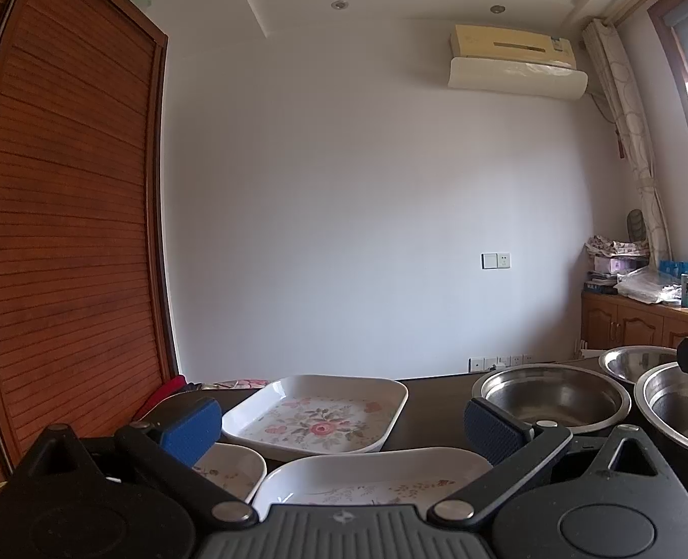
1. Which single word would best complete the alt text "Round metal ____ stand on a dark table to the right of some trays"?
Bowls
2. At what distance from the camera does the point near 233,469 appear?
0.22 m
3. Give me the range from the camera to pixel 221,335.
2.07 m
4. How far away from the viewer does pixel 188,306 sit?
2.08 m
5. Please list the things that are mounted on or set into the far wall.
Air conditioner, switches and sockets
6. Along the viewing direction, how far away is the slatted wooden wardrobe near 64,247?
0.68 m
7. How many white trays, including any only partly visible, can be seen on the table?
Three
